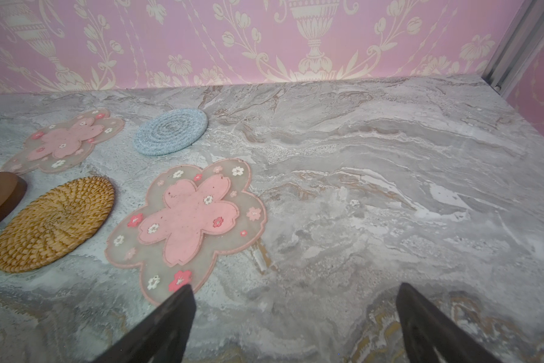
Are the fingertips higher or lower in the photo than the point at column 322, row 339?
Higher.

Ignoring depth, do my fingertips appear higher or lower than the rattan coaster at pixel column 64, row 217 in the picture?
Lower.

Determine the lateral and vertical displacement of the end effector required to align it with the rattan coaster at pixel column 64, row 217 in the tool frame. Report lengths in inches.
Left by 9.6 inches, then down by 1.8 inches.

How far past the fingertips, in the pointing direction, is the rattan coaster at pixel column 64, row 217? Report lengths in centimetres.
12.0 centimetres.

